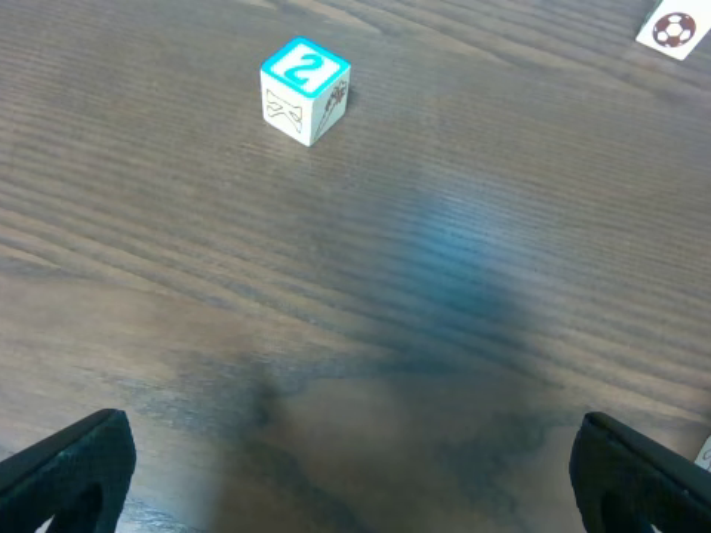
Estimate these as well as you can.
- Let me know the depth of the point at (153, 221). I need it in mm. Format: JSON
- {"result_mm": 201}
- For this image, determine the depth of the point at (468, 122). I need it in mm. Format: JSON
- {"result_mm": 247}
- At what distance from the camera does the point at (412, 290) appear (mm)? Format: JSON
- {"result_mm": 200}
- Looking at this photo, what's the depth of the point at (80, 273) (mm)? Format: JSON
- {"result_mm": 188}
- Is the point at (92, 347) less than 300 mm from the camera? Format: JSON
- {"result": true}
